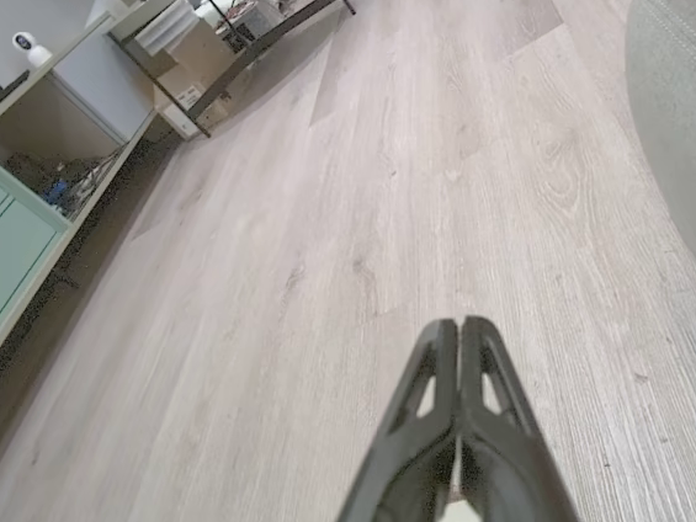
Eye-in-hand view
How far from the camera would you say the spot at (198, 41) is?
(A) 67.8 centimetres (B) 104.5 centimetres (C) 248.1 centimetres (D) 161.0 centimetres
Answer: (C)
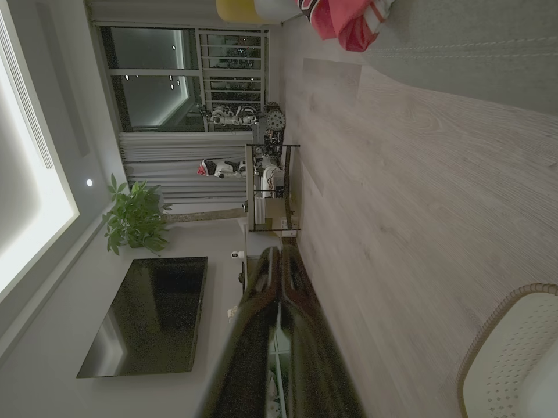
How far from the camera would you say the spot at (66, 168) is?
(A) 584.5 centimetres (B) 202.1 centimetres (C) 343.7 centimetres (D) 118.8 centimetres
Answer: (C)
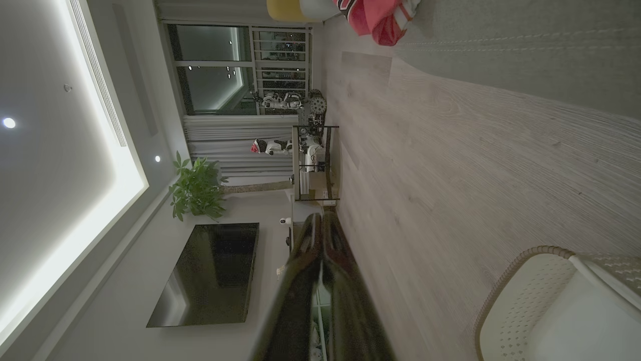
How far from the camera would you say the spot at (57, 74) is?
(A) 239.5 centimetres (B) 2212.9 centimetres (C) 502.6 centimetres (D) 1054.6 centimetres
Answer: (A)
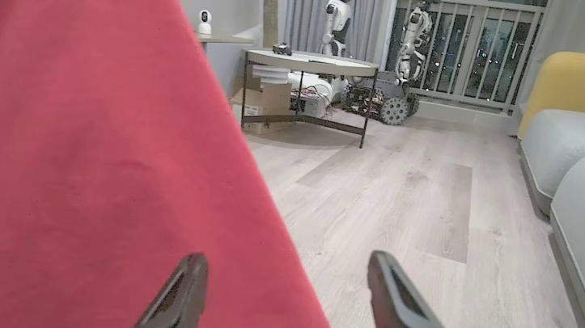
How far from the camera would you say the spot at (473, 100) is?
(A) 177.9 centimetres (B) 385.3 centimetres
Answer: (B)
